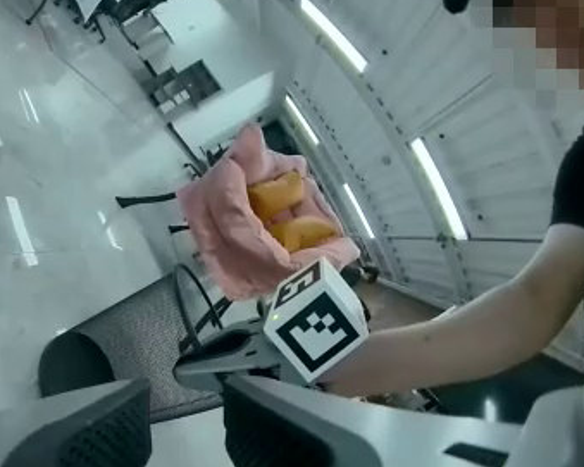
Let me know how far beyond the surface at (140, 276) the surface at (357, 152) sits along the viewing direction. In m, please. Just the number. 4.45
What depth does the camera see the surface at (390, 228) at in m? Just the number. 5.50
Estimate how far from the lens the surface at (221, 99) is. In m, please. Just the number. 4.53
